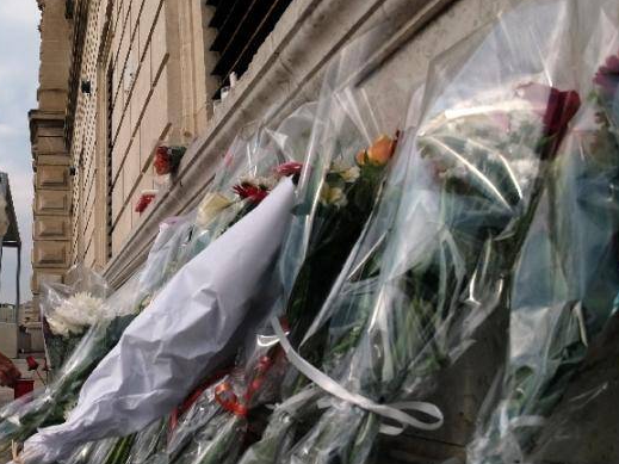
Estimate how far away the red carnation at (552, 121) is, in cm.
125.7
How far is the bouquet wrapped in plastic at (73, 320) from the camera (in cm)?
276.4
